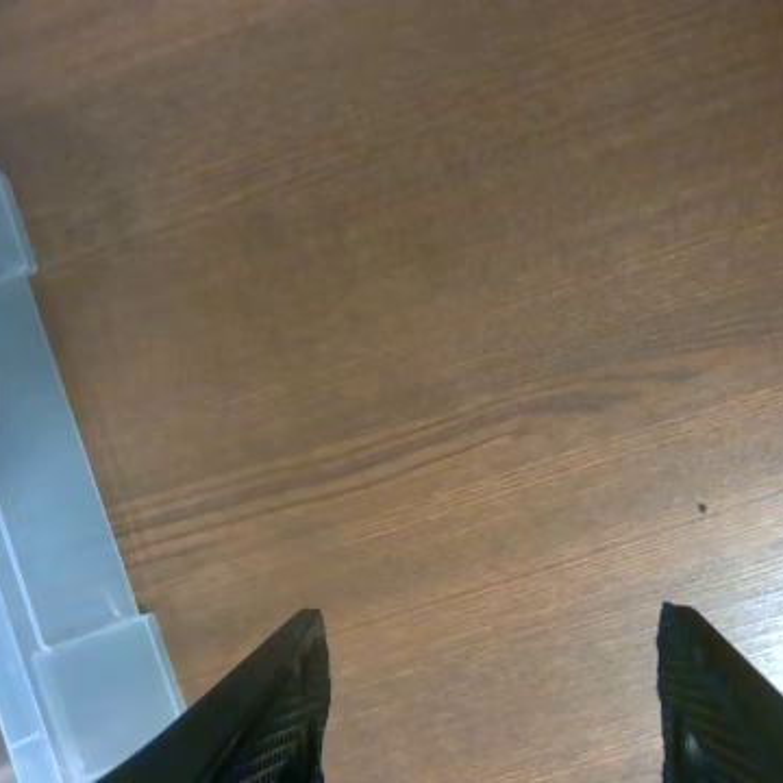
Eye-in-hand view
- fingers -> the container at (x=1, y=681): lateral, vertical, depth? Roughly is fine.
- Left by 176 millimeters, then down by 134 millimeters, then forward by 116 millimeters.
